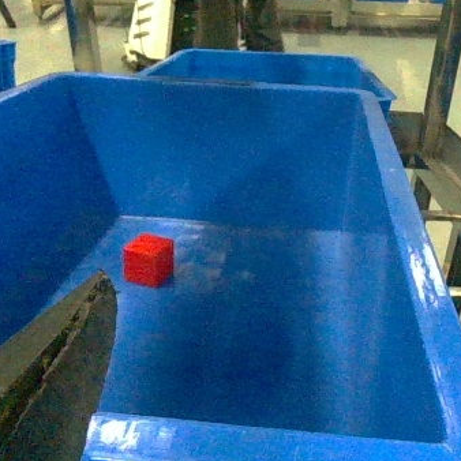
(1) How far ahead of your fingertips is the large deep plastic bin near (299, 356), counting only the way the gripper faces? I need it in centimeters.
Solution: 23.4
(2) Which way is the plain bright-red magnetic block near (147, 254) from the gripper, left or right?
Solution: left
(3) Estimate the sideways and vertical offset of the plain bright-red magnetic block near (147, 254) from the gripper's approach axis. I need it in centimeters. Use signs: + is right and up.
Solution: (-15.1, -25.4)
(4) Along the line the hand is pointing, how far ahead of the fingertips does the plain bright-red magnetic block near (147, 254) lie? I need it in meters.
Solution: 0.324
